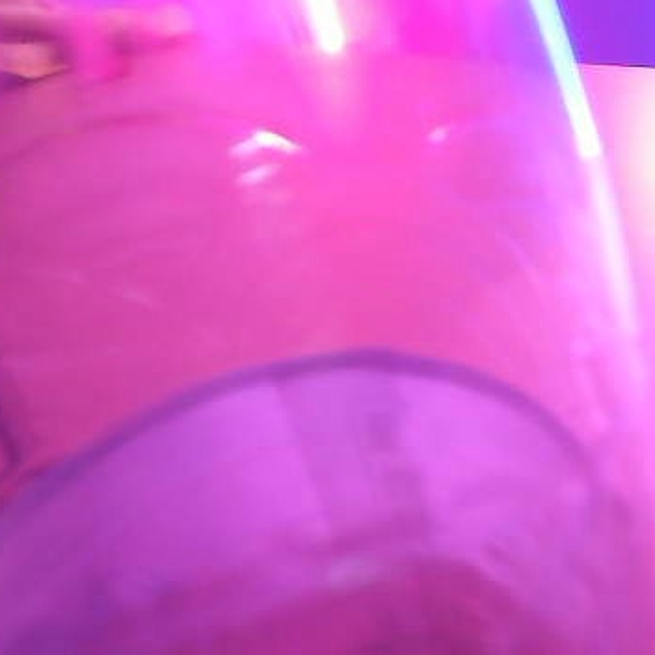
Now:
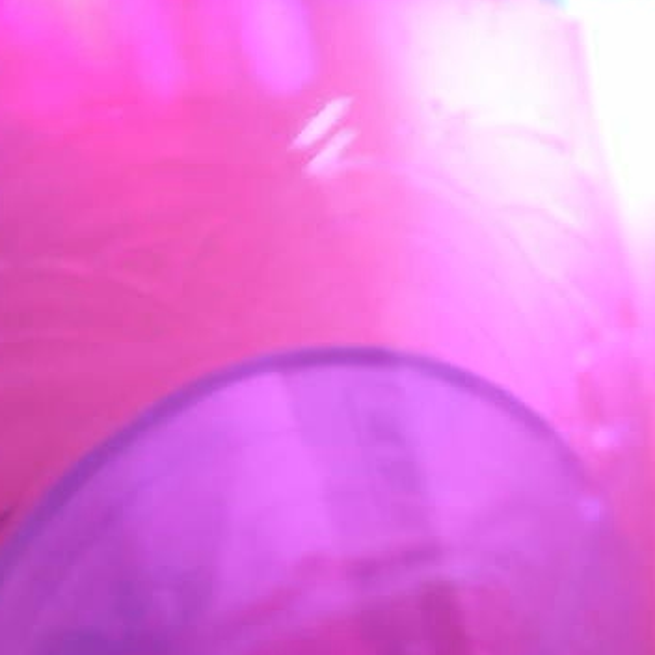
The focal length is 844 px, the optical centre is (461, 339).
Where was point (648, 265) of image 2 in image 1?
out of view
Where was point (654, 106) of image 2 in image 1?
out of view
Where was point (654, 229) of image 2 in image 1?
out of view
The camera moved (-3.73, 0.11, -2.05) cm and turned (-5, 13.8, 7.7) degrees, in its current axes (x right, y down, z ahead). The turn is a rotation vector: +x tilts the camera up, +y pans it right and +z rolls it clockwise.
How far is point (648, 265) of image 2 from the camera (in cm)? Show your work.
Same point in image 1: out of view, so can't triangulate
Depth ≈ 33.1 cm
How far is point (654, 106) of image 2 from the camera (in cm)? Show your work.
Same point in image 1: out of view, so can't triangulate
Depth ≈ 43.4 cm
